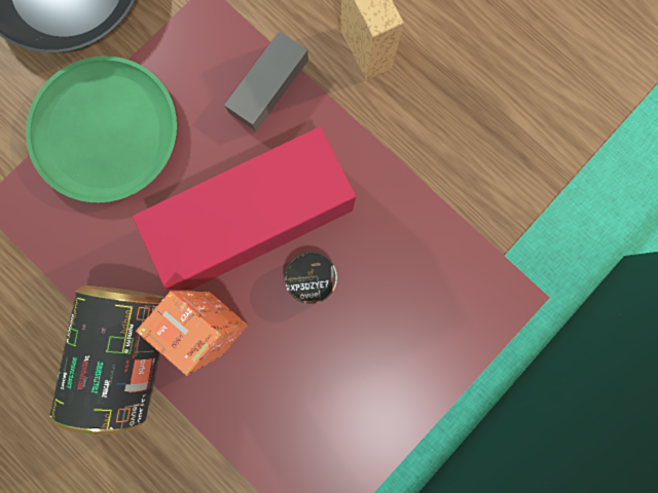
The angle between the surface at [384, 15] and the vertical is 90°.
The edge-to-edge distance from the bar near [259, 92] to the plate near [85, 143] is 0.048m.
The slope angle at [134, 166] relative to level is 0°.
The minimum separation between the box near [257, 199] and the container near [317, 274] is 0.017m.
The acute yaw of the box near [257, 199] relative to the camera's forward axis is 67°.
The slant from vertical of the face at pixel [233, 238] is 90°.
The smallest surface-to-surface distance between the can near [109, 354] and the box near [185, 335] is 0.007m.
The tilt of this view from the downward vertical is 6°.
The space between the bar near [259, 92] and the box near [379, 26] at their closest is 0.042m.
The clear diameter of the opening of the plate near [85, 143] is 0.136m.
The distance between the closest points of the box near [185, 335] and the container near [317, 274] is 0.050m.
